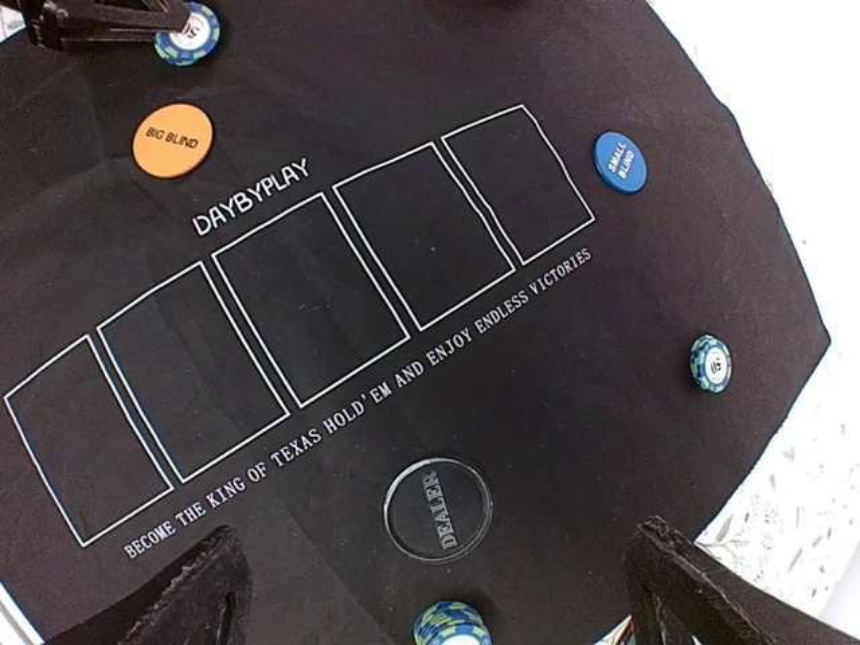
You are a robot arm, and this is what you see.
1. How far does the blue disc at 620,160 sit to either side of the jaws?
[A] 0.14 m left
[B] 0.14 m right
B
2. The blue disc at 620,160: still ahead of the fingertips after they advance 0.2 m in the direction they face?
[A] No
[B] Yes
B
3. Please give the three-axis offset from the jaws to the orange disc at 175,137.
[A] 0.15 m right, 0.09 m up and 0.18 m forward
[B] 0.15 m left, 0.09 m down and 0.18 m forward
[C] 0.15 m right, 0.09 m down and 0.18 m forward
[D] 0.15 m left, 0.09 m up and 0.18 m forward
D
4. wrist view, fingers at the blue disc at 620,160, up or down?
[A] up
[B] down
A
